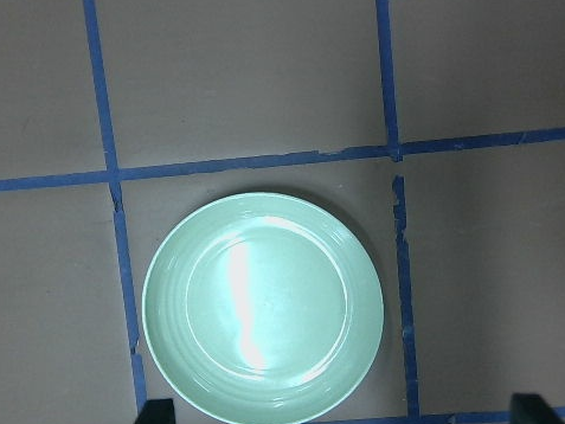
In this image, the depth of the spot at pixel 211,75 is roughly 46.2 centimetres.
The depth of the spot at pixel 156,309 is 47.9 centimetres.
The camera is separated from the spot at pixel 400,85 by 45.1 centimetres.
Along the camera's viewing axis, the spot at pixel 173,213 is 48.0 centimetres out.
